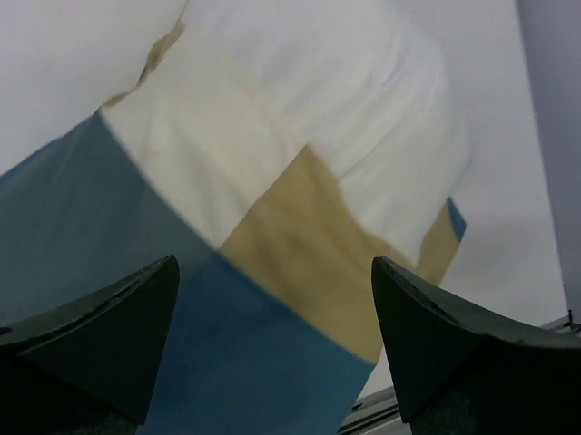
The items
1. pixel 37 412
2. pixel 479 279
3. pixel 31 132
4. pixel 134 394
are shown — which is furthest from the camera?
pixel 479 279

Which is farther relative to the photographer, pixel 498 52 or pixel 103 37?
pixel 498 52

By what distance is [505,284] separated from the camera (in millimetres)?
573

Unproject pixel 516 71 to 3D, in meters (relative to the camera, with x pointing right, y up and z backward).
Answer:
(0.424, 0.281, -0.646)

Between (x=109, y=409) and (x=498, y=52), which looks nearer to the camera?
(x=109, y=409)

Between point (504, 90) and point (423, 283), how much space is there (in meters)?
0.667

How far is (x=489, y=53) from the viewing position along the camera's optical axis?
24.23 inches

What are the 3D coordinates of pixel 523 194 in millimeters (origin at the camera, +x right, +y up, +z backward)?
(412, 52, -613)

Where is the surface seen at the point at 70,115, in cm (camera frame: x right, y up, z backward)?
(-20.4, 10.3, -33.6)

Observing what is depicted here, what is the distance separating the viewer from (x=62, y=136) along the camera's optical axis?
1.067 ft

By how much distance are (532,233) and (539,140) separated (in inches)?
8.05

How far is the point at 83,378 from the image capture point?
0.082 metres

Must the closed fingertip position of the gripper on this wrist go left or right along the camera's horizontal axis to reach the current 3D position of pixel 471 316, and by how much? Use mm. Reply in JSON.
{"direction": "right", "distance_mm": 49}

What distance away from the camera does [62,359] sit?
0.074m

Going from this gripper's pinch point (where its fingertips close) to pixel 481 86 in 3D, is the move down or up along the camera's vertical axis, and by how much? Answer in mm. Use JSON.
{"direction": "up", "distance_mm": 249}

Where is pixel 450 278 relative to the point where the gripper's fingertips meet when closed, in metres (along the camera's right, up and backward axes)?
(0.246, -0.063, -0.372)

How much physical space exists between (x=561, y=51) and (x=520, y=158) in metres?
0.211

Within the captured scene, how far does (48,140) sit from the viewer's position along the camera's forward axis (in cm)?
32.7

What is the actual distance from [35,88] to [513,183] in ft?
2.230

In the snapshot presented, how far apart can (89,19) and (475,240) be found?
22.68 inches

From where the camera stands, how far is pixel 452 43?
1.885ft

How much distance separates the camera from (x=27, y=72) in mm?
328

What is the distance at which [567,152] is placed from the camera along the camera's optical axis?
64.6cm

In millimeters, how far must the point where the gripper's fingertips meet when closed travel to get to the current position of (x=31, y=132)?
303

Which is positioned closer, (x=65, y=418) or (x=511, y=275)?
(x=65, y=418)

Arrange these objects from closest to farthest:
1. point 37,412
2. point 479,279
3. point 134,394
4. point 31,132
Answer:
point 37,412
point 134,394
point 31,132
point 479,279

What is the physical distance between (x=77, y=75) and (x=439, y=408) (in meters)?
0.401
